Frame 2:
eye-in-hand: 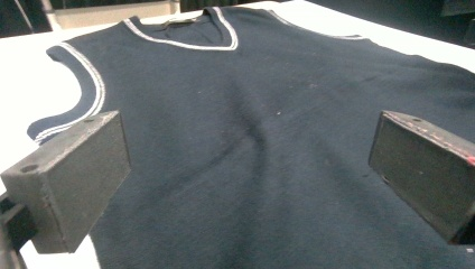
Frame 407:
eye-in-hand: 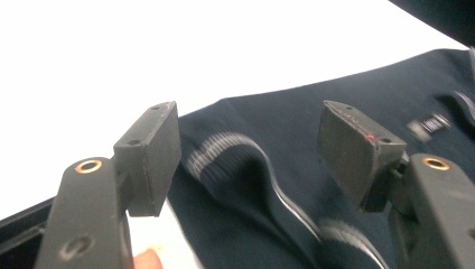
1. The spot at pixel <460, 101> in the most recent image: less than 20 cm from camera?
no
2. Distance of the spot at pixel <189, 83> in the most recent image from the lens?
The camera is 22.3 cm from the spot at pixel <189, 83> in the most recent image.
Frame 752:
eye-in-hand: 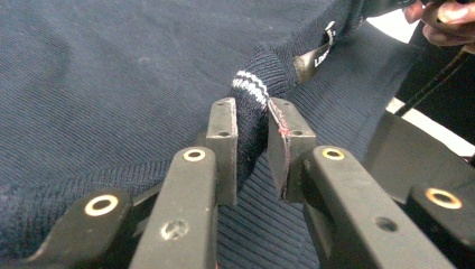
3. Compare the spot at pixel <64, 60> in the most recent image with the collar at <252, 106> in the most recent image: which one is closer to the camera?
That's the collar at <252, 106> in the most recent image.
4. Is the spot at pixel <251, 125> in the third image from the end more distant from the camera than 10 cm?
yes
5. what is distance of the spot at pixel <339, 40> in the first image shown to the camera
It's 42.0 cm away.
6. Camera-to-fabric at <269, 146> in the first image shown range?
It's 20.2 cm away.
